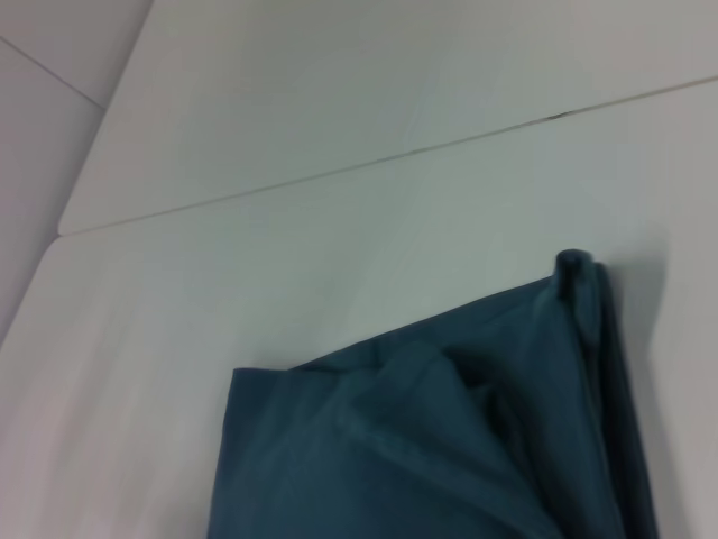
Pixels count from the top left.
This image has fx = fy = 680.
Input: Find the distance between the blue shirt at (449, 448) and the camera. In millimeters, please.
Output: approximately 355 millimeters
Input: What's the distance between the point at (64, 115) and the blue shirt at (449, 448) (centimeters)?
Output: approximately 79.1 centimeters
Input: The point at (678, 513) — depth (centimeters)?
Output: approximately 28.8 centimeters
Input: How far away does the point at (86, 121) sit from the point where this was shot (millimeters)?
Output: approximately 955 millimeters
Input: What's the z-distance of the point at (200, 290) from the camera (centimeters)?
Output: approximately 61.1 centimeters
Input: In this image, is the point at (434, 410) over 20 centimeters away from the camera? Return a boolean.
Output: true
